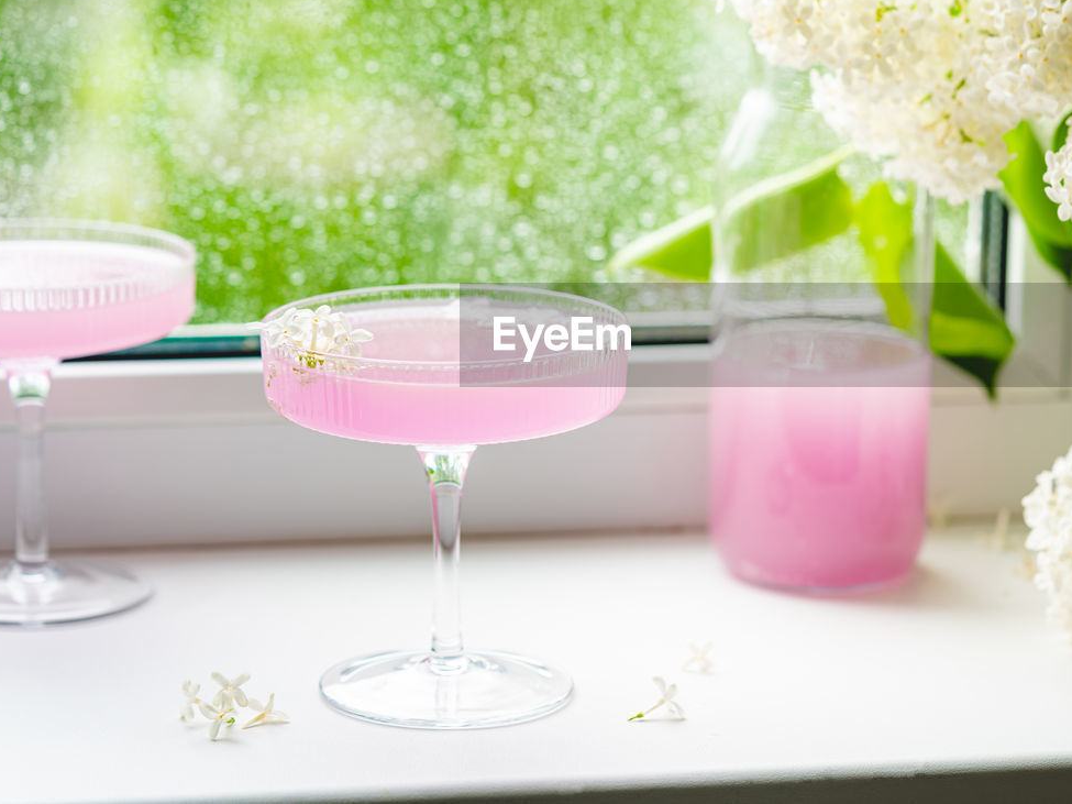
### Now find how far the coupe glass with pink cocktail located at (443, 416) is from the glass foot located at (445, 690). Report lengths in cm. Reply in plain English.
The glass foot located at (445, 690) and the coupe glass with pink cocktail located at (443, 416) sit about 10.3 cm from each other.

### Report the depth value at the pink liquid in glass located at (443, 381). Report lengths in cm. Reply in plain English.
The pink liquid in glass located at (443, 381) has a depth from the camera of 70.7 cm.

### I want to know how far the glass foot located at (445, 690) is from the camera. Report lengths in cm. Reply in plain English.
The camera sees the glass foot located at (445, 690) at a depth of 76.6 cm.

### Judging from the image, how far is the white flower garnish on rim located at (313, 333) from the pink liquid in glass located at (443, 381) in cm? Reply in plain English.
A string stretched from the white flower garnish on rim located at (313, 333) to the pink liquid in glass located at (443, 381) would measure 4.6 cm.

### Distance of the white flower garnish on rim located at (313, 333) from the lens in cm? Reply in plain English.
Looking through the camera, the white flower garnish on rim located at (313, 333) is about 72.4 cm away.

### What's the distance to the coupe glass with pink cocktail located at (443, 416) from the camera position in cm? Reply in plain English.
The coupe glass with pink cocktail located at (443, 416) has a depth from the camera of 71.4 cm.

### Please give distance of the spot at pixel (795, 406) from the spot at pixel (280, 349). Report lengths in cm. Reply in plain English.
The distance from the spot at pixel (795, 406) to the spot at pixel (280, 349) is 20.7 cm.

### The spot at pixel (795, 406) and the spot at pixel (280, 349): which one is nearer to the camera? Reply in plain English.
For the spot at pixel (795, 406) versus the spot at pixel (280, 349), closer to the camera is the spot at pixel (280, 349).

